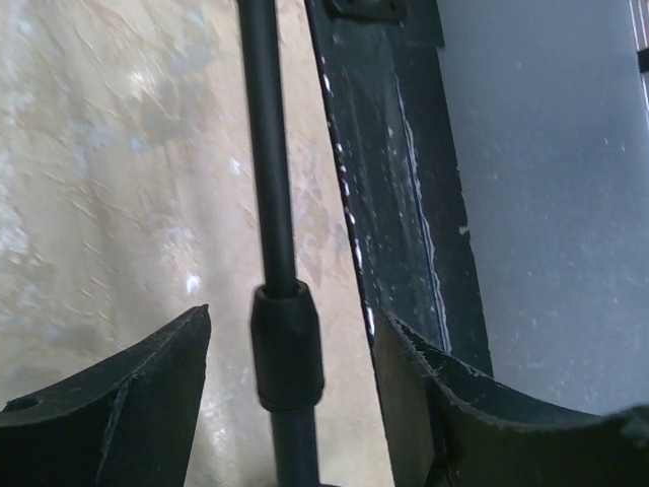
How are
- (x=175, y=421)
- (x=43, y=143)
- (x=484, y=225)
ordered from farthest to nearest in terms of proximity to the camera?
(x=484, y=225), (x=43, y=143), (x=175, y=421)

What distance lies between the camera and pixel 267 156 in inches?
5.07

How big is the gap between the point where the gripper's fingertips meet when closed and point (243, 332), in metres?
0.102

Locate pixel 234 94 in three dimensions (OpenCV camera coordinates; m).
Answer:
(-0.052, -0.086, 0.252)

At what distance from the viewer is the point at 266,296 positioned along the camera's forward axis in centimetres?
13.7

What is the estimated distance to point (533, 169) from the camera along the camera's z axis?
1.336ft

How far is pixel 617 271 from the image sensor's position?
0.482 metres

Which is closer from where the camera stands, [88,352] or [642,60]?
[88,352]

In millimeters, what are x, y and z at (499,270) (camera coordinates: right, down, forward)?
(145, 22, 365)

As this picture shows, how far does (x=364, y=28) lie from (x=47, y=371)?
28.3cm

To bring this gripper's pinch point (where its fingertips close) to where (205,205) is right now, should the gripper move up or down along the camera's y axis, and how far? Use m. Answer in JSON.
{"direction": "up", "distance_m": 0.046}

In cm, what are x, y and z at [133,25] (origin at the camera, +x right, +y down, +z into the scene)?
(-9.9, -11.3, 22.3)

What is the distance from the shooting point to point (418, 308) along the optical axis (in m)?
0.313

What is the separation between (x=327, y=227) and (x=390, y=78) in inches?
4.89

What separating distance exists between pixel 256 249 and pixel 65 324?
10.2 cm

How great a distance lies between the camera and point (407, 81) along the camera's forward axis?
0.324 meters

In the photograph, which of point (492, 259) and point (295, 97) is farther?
point (492, 259)

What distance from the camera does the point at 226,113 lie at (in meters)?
0.248

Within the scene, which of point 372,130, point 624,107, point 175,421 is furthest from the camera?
point 624,107

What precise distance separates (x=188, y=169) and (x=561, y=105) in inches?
15.50

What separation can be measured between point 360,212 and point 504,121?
0.188 metres

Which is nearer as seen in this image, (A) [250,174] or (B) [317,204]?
(A) [250,174]

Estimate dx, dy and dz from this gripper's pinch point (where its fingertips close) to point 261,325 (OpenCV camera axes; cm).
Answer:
(-0.9, 0.0, -1.0)

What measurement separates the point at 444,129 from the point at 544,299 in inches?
7.25

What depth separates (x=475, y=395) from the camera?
0.079 metres

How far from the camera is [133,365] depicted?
0.302 feet

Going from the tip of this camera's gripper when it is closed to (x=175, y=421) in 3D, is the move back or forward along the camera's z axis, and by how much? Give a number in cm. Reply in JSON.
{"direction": "back", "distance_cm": 4.0}
